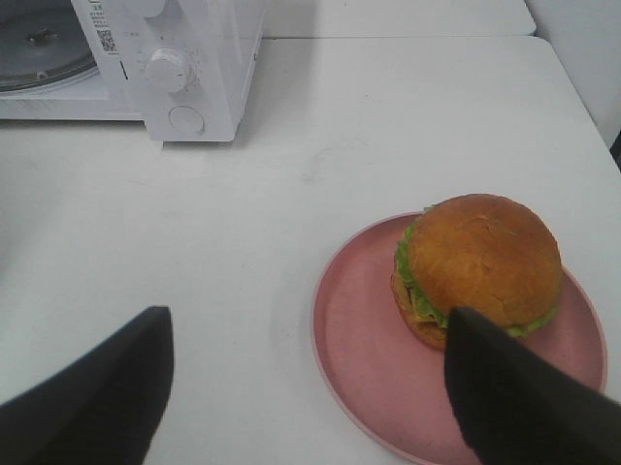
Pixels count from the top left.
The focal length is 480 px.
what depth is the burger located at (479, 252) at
Estimated at 0.307 m.
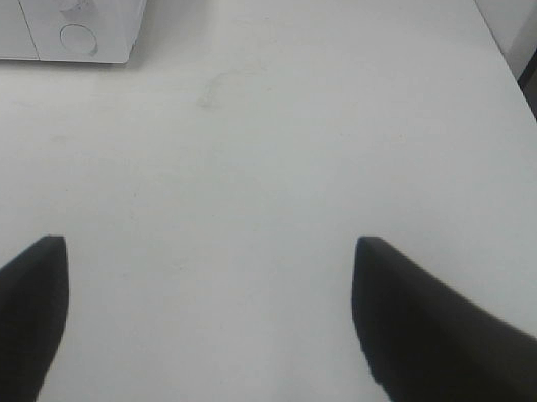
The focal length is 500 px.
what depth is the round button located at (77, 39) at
Estimated at 0.509 m.
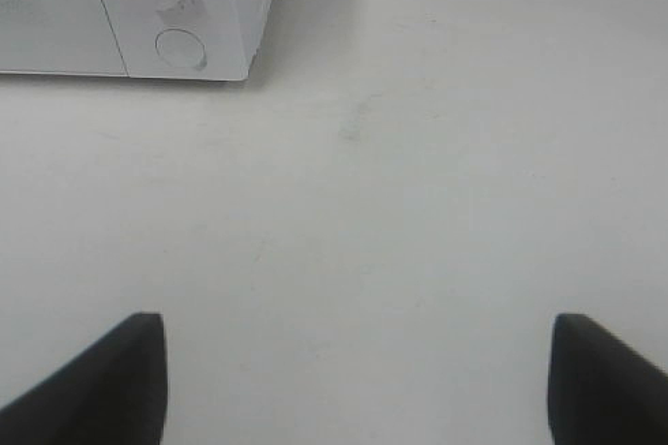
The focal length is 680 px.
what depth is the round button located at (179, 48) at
Estimated at 0.509 m.
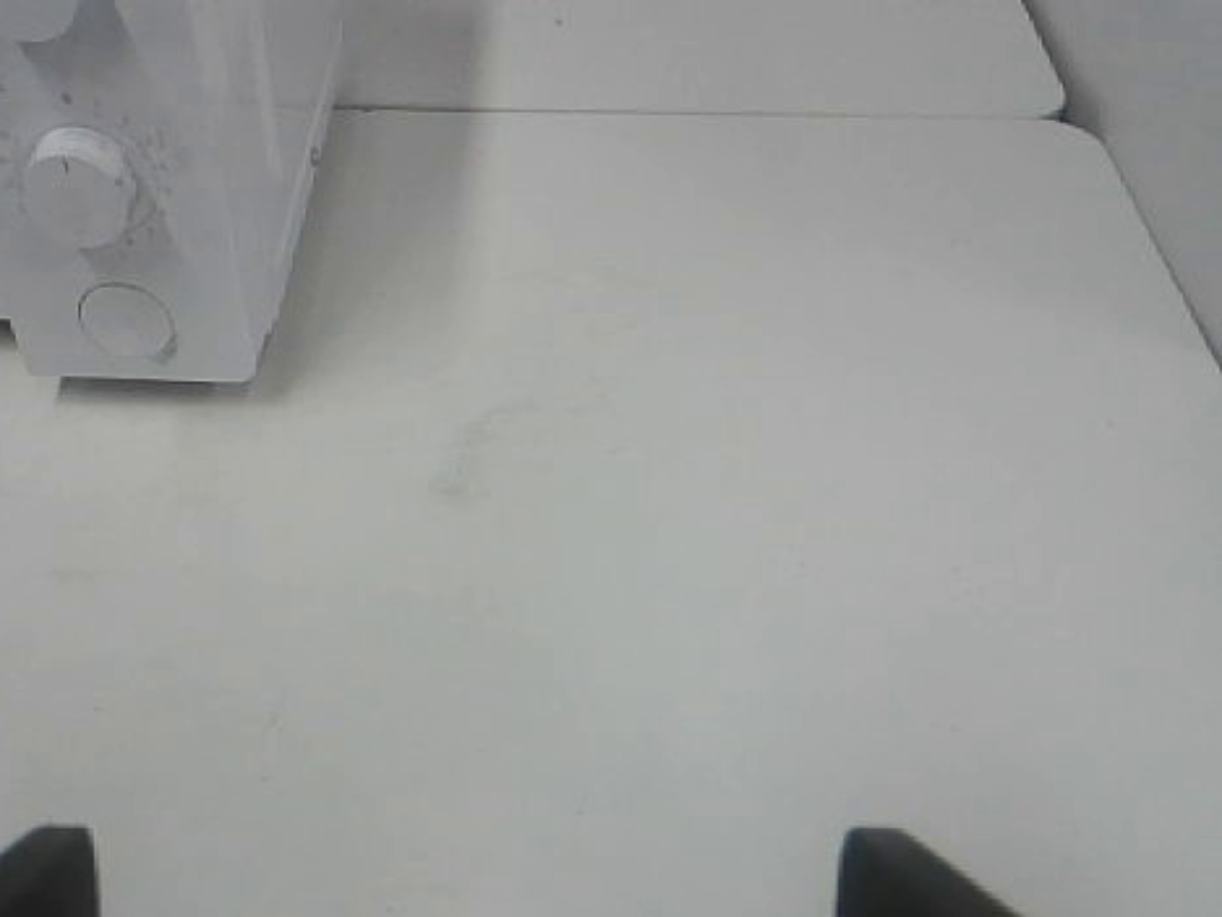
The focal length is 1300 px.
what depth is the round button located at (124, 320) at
Estimated at 0.509 m.
